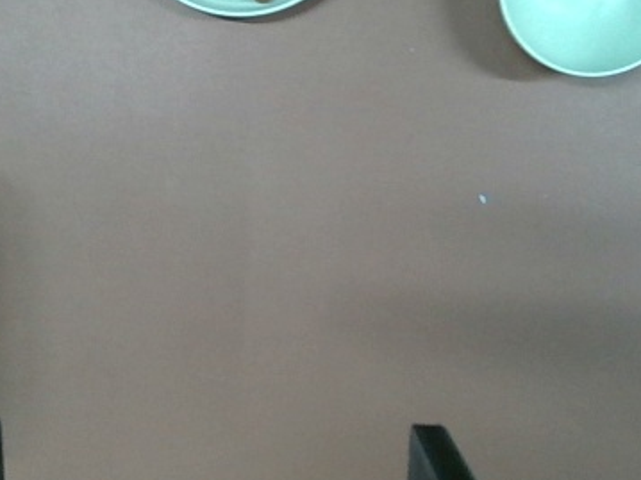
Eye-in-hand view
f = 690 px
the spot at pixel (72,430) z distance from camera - 607 mm
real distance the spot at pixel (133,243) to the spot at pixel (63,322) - 95 mm
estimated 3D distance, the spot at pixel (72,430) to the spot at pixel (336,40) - 410 mm
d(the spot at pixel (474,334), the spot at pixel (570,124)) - 188 mm
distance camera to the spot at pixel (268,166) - 571 mm
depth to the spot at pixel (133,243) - 580 mm
